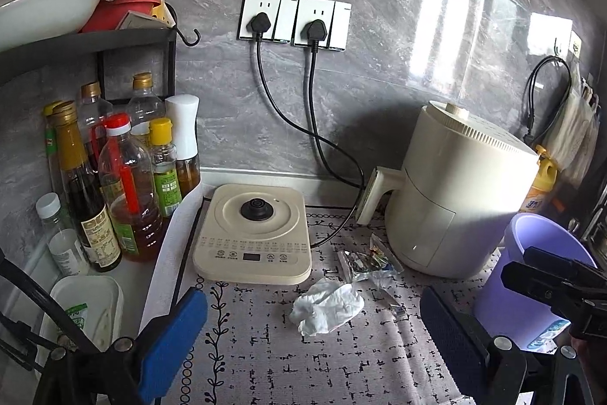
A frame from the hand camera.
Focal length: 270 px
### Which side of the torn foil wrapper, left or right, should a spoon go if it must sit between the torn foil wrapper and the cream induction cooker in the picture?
left

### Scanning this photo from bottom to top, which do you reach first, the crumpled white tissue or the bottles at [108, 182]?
the crumpled white tissue

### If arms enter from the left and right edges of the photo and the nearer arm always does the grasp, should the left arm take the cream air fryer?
no

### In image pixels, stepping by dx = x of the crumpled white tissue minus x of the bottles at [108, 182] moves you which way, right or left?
right

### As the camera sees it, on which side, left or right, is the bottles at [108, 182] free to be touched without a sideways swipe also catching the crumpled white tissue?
left

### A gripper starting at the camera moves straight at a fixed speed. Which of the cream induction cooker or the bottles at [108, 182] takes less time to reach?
the bottles

